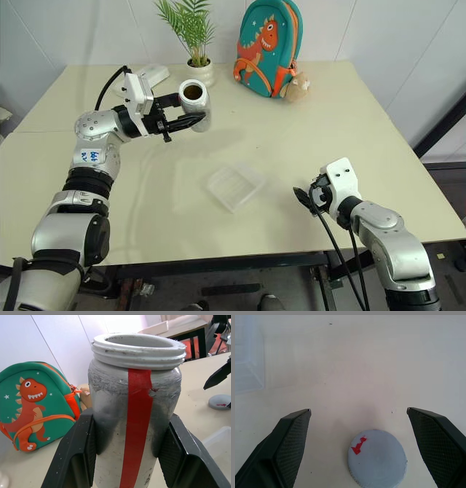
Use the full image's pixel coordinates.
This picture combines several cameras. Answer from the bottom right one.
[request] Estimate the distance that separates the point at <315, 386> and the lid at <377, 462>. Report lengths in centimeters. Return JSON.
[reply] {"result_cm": 10.2}
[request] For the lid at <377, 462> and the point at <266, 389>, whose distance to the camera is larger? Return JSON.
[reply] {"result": "point at <266, 389>"}
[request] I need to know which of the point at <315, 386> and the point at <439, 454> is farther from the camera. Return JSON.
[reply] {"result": "point at <315, 386>"}
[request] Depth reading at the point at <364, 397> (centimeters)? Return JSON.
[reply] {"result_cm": 15.7}
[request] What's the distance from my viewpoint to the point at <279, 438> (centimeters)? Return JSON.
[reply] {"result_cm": 6.2}
